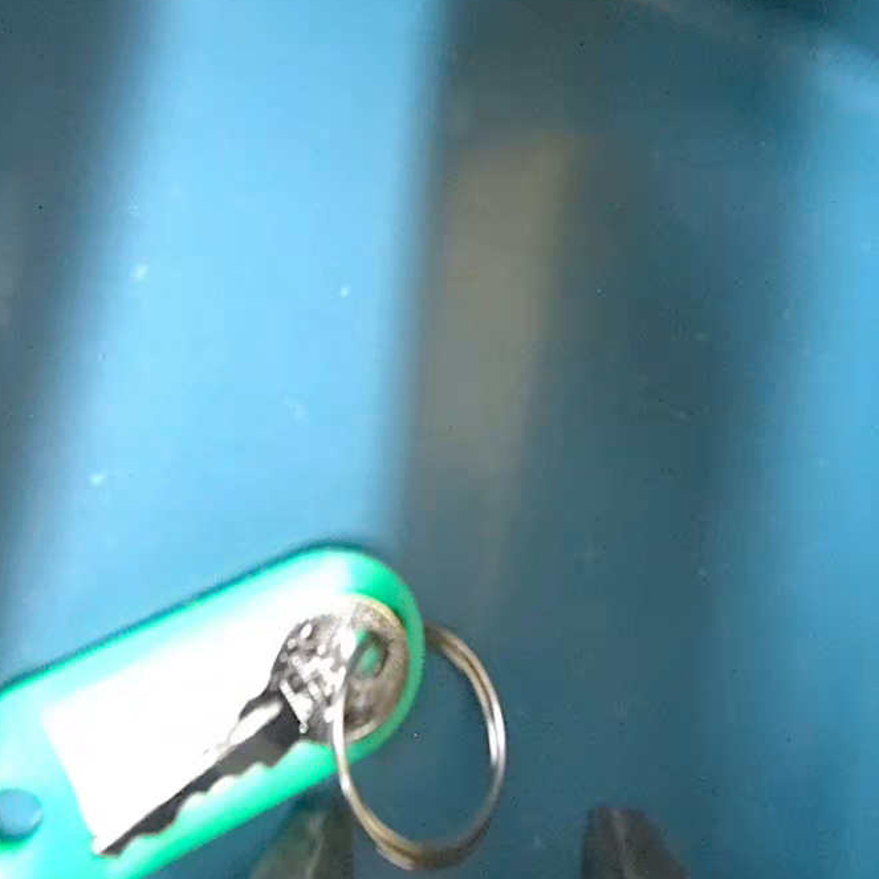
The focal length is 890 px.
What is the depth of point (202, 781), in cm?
8.7
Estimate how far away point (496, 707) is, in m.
0.101
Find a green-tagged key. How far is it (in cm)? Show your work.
Pixel: (166, 733)
Opposite edges: (132, 627), (225, 830)
Apparent size = √((225 - 132)² + (830 - 627)²) = 223 px
Real size ≈ 2.1 cm
Depth = focal length × real size / apparent size = 890 × 2.1 / 223 = 8.4 cm
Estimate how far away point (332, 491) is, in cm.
9.5
